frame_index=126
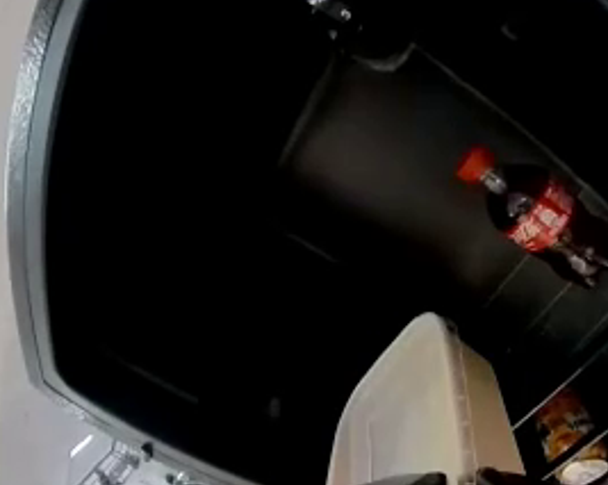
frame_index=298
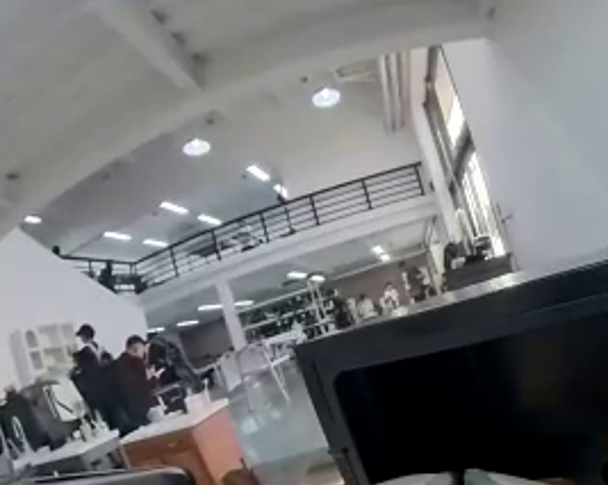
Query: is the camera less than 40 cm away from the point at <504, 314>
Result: yes
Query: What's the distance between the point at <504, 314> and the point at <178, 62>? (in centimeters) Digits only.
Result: 288.8
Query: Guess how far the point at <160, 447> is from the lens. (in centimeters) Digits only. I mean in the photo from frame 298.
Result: 206.6
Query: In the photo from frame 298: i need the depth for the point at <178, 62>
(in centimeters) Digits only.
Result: 253.9
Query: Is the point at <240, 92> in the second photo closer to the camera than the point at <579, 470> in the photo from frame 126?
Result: no
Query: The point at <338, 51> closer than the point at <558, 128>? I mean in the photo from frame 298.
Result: no
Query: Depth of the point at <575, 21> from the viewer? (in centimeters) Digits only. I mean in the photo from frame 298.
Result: 124.3
